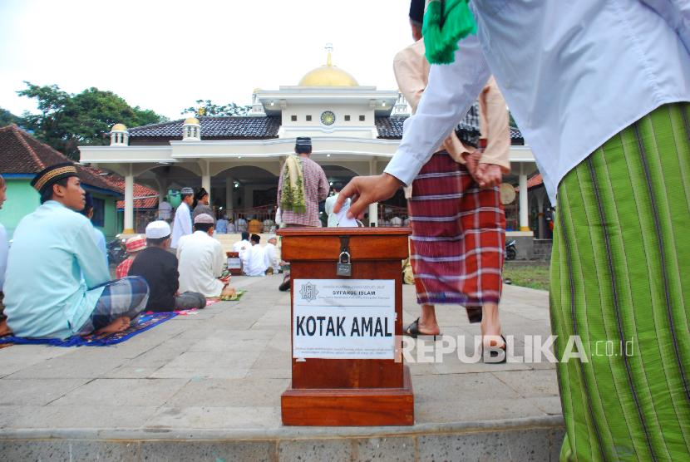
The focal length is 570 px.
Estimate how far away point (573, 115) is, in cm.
113.2
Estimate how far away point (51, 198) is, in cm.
270.8
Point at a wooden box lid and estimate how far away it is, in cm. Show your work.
Position in the image: (331, 243)
Edge pixels: (281, 243), (406, 243)
Apparent span = 406 - 281 = 125 px
True span ≈ 32.8 cm
Depth = focal length * true span / apparent span = 570 * 32.8 / 125 = 149.6 cm
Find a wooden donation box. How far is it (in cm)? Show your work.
Position in the image: (346, 327)
Edge pixels: (344, 228), (349, 424)
Apparent span = sqrt((349 - 344)^2 + (424 - 228)^2) = 196 px
True span ≈ 52.1 cm
Depth = focal length * true span / apparent span = 570 * 52.1 / 196 = 151.5 cm
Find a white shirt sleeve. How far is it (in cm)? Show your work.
Position in the image: (441, 108)
Edge pixels: (397, 178), (479, 43)
Apparent span = sqrt((479 - 397)^2 + (178 - 43)^2) = 158 px
True span ≈ 40.0 cm
Depth = focal length * true span / apparent span = 570 * 40.0 / 158 = 144.3 cm
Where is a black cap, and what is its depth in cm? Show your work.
Position in the image: (53, 175)
Edge pixels: (31, 184), (74, 166)
Apparent span = sqrt((74 - 31)^2 + (184 - 166)^2) = 47 px
True span ≈ 22.4 cm
Depth = focal length * true span / apparent span = 570 * 22.4 / 47 = 271.7 cm
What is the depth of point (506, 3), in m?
1.195
